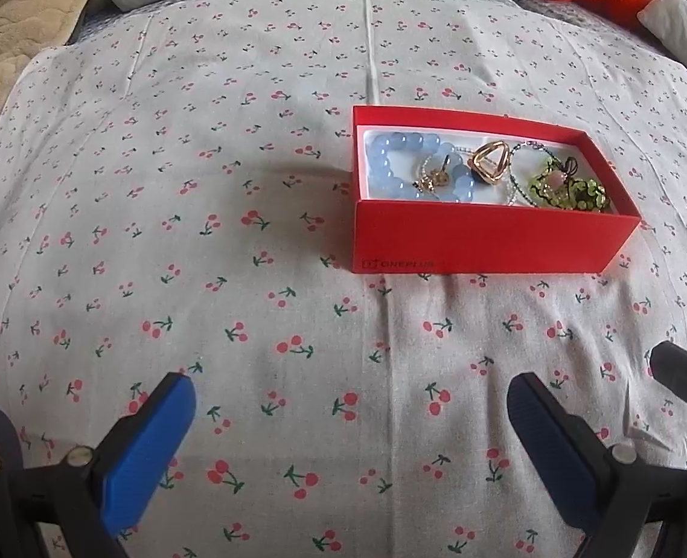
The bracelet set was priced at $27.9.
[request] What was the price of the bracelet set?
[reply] $27.9
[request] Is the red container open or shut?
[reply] It is open, with its contents showing.
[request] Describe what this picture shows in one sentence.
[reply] An open red box of jewelry, including a light blue beaded bracelet, sits on a white cloth with a cherry pattern, with dark and blue gripper fingers at the lower edge of the view.
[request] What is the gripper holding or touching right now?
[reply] The gripper isn't holding anything.
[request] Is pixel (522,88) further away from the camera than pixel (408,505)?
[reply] Yes.
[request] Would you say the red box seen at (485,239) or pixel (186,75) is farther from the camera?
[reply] pixel (186,75)
